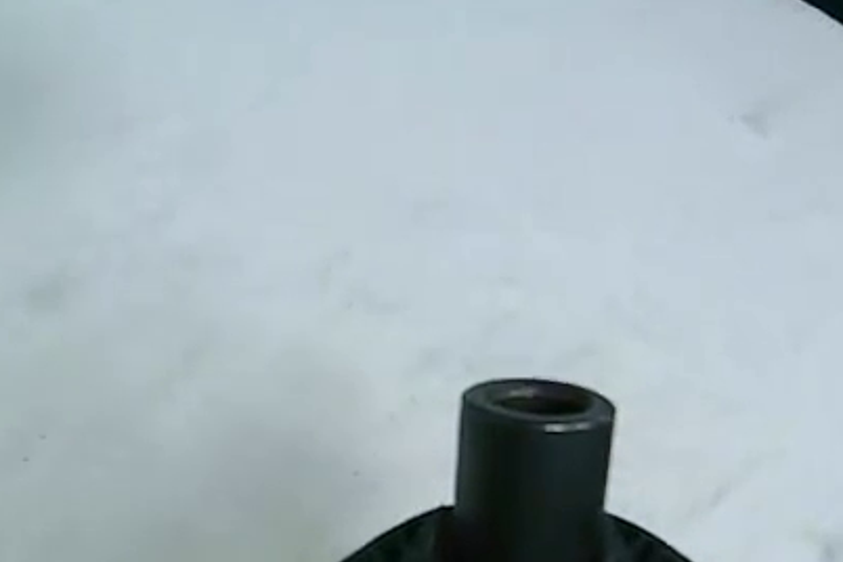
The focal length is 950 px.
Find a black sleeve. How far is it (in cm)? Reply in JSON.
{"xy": [529, 527], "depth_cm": 11.9}
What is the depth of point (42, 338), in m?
0.24
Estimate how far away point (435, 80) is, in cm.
34.4
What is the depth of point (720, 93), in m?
0.39
